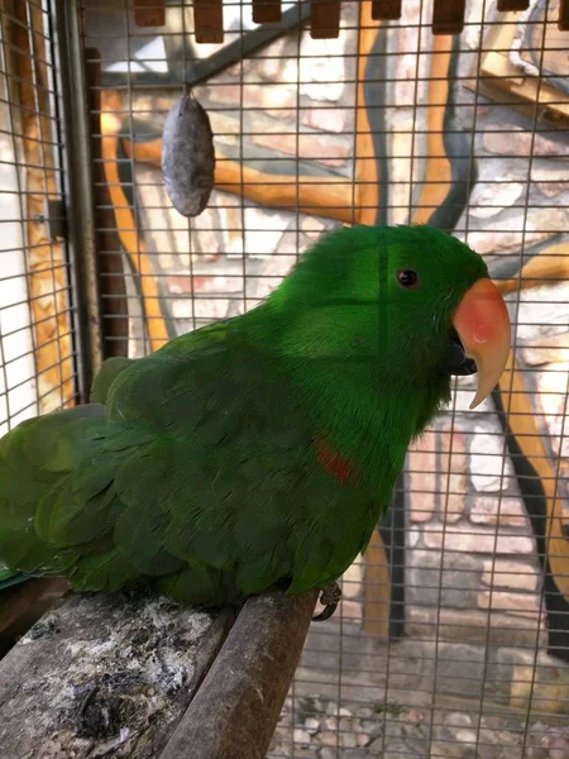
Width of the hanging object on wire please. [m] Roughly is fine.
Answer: About 0.05 metres.
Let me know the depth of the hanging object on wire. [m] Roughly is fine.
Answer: About 0.94 metres.
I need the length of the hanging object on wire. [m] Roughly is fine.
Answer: About 0.13 metres.
